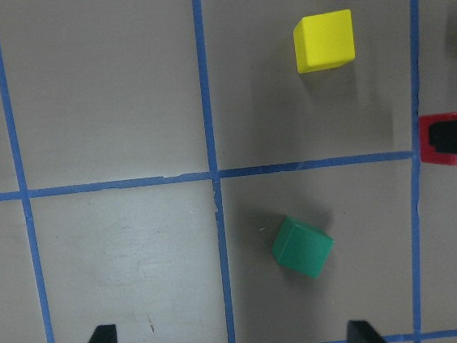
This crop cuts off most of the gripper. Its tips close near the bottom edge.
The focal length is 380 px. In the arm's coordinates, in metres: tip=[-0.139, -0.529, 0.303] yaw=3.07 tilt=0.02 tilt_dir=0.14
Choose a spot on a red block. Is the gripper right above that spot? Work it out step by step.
Red block: at (430, 156)
Spot straight below the gripper: (217, 213)
Offset right in the image ≈ 0.236 m
Offset up in the image ≈ 0.066 m
Image right, in the arm's axes = (cos(yaw), sin(yaw)) = (cos(3.07), sin(3.07)) = (-0.997, 0.072)
Image up, in the arm's axes = (-sin(yaw), cos(yaw)) = (-0.072, -0.997)
Move = offset right × image right + offset up × image up = 0.236 × (-0.997, 0.072) + 0.066 × (-0.072, -0.997) = (-0.240, -0.049) m
Goal = tip + move = (-0.139, -0.529) + (-0.240, -0.049) = (-0.379, -0.578) m
Distance to move = √((-0.240)² + (-0.049)²) = 0.245 m
Lined up (within 0.02 m)? 0.245 ≥ 0.02, so no
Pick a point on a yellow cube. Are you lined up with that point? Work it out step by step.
Yellow cube: at (322, 36)
Spot straight below the gripper: (217, 213)
Offset right in the image ≈ 0.110 m
Offset up in the image ≈ 0.190 m
Image right, in the arm's axes = (cos(yaw), sin(yaw)) = (cos(3.07), sin(3.07)) = (-0.997, 0.072)
Image up, in the arm's axes = (-sin(yaw), cos(yaw)) = (-0.072, -0.997)
Move = offset right × image right + offset up × image up = 0.110 × (-0.997, 0.072) + 0.190 × (-0.072, -0.997) = (-0.123, -0.182) m
Goal = tip + move = (-0.139, -0.529) + (-0.123, -0.182) = (-0.262, -0.711) m
Distance to move = √((-0.123)² + (-0.182)²) = 0.220 m
Lined up (within 0.02 m)? 0.220 ≥ 0.02, so no
